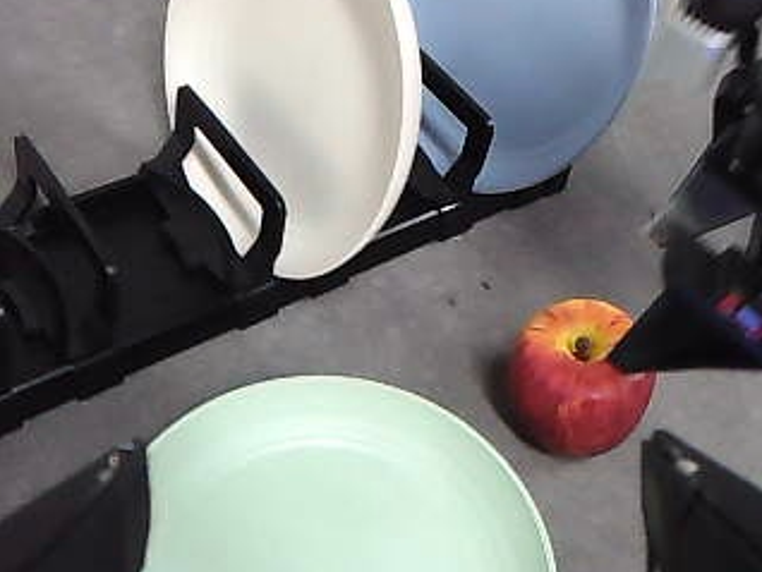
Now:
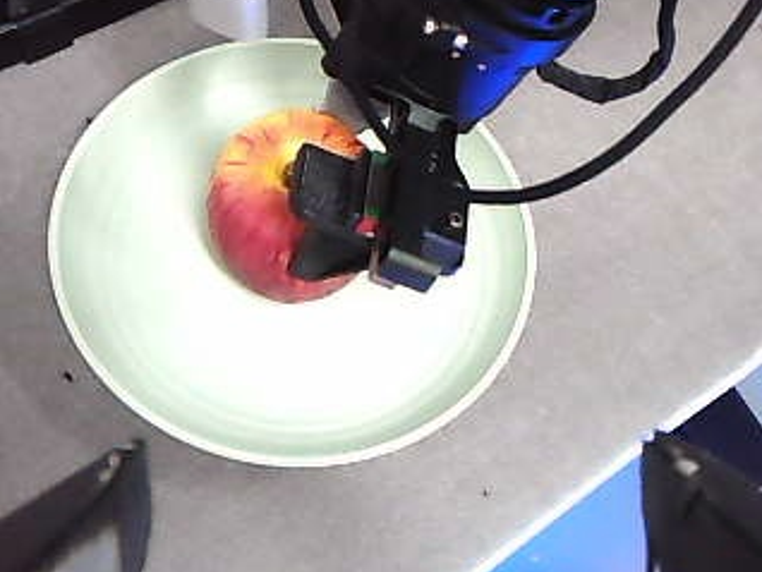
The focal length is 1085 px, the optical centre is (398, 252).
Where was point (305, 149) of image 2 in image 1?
moved
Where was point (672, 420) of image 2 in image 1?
out of view
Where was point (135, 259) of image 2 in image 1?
out of view
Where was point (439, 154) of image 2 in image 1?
moved
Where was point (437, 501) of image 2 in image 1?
out of view
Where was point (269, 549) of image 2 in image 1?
out of view
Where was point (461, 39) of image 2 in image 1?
moved
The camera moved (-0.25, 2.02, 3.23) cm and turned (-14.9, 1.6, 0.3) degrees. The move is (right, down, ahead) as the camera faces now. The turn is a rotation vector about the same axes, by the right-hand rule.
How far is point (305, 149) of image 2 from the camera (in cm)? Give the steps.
Same point in image 1: it moved, so can't triangulate
Estimated depth: about 35.7 cm
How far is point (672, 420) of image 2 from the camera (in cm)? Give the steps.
Same point in image 1: out of view, so can't triangulate
Estimated depth: about 46.4 cm
